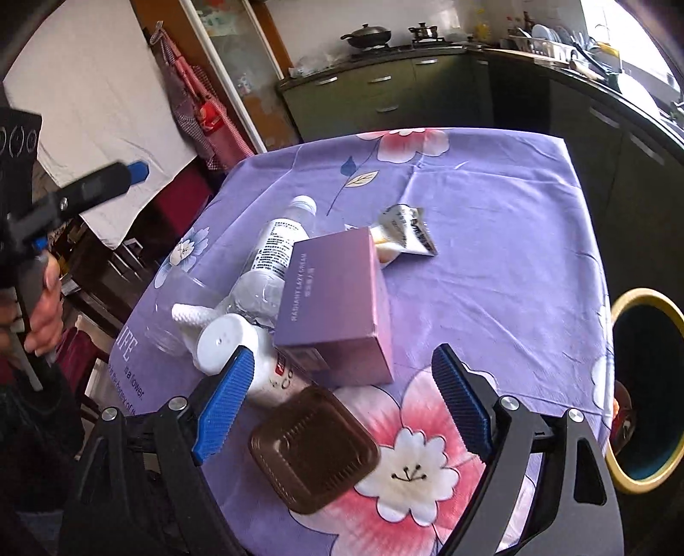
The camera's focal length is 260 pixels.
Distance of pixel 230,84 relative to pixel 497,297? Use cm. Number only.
135
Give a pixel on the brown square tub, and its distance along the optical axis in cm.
314,447, 16 centimetres
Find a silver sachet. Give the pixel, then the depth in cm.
406,229, 22 centimetres
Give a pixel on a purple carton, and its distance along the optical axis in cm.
338,308, 13 centimetres
